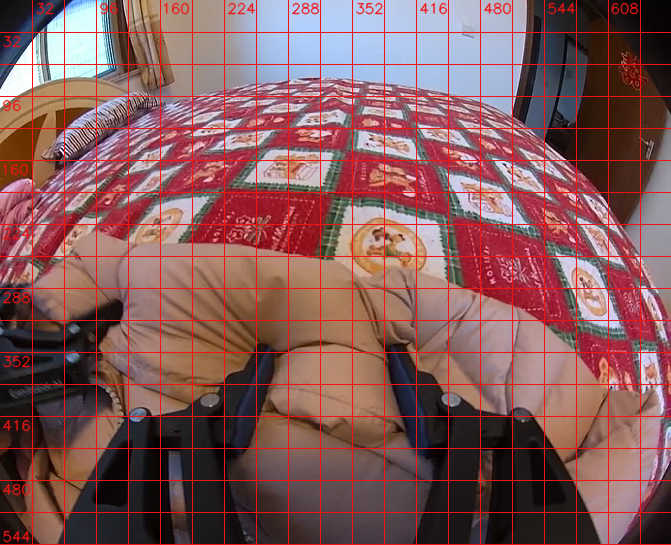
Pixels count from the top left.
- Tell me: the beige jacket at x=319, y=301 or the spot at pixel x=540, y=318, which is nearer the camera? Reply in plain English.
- The beige jacket at x=319, y=301 is nearer the lens.
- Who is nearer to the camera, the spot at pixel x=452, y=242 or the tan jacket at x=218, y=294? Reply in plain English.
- The tan jacket at x=218, y=294 is in front.
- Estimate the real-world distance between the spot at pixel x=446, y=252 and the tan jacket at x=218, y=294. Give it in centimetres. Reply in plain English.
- Roughly 15.1 centimetres.
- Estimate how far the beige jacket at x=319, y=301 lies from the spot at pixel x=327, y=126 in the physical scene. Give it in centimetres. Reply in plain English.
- roughly 32.5 centimetres
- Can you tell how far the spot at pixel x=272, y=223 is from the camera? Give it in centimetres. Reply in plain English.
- Roughly 18.9 centimetres from the viewpoint.
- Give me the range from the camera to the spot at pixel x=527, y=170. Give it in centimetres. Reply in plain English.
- 27.2 centimetres, roughly.
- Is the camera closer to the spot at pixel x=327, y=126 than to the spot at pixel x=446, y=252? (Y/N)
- N
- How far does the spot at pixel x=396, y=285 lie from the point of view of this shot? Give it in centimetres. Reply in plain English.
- About 12.4 centimetres.
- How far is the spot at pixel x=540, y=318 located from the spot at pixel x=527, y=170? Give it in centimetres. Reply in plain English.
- It comes to 28.7 centimetres.
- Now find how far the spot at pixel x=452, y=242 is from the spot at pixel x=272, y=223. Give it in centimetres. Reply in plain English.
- Best guess: 13.8 centimetres.
